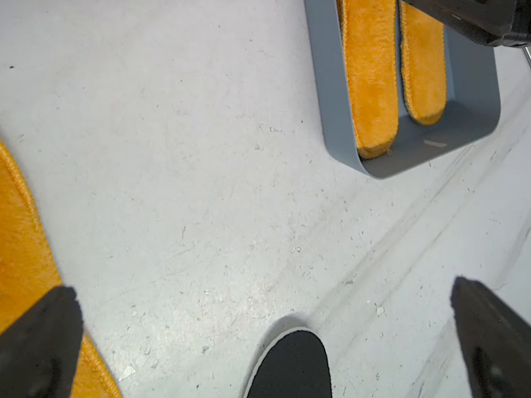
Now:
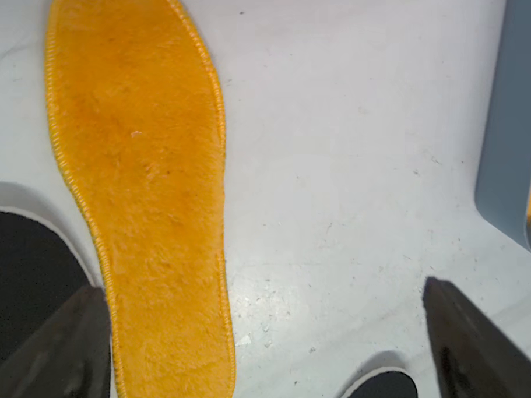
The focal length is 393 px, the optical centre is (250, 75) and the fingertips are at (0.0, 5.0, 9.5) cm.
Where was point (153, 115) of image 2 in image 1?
out of view
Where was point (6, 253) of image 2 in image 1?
out of view
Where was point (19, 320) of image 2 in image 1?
out of view
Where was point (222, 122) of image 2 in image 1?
[21, 180]
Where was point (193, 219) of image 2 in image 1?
[17, 285]
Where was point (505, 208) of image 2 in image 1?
[346, 149]
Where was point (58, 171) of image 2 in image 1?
out of view
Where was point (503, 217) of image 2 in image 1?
[349, 156]
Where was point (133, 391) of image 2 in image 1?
out of view
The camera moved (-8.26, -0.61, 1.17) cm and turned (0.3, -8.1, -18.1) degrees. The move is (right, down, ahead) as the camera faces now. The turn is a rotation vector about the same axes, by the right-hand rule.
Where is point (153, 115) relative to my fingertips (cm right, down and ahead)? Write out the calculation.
In image 1: out of view, so can't triangulate
Depth ~ 19.0 cm
Right of the camera = (x - centre x) * depth / focal length = (153 - 250) * 19.0 / 393 = -4.7 cm
Down from the camera = (y - centre y) * depth / focal length = (115 - 75) * 19.0 / 393 = 1.9 cm
From the fingertips = (right, down, depth) - fingertips = (-4.7, 1.9, 19.0) - (0.0, 5.0, 9.5) = (-4.7, -3.1, 9.5) cm
Between the fingers? no
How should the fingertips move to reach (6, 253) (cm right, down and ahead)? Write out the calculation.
In image 1: out of view, so can't triangulate
Depth ~ 16.9 cm
Right of the camera ~ -10.6 cm
Down from the camera ~ 7.2 cm
From the fingertips = (right, down, depth) - fingertips = (-10.6, 7.2, 16.9) - (0.0, 5.0, 9.5) = (-10.6, 2.2, 7.4) cm
Between the fingers? no
